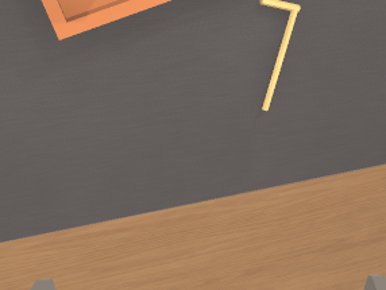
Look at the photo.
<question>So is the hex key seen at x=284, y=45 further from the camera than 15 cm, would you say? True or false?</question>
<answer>True.</answer>
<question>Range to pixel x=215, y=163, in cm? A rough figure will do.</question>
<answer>31 cm or so.</answer>
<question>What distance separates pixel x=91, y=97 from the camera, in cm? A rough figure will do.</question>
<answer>The depth is 27 cm.</answer>
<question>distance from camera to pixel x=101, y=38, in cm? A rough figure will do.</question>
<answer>The depth is 26 cm.</answer>
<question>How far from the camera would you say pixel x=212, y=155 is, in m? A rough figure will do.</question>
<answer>Somewhere near 0.31 m.</answer>
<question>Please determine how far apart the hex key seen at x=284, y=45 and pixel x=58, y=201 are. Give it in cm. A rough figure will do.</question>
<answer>They're about 17 cm apart.</answer>
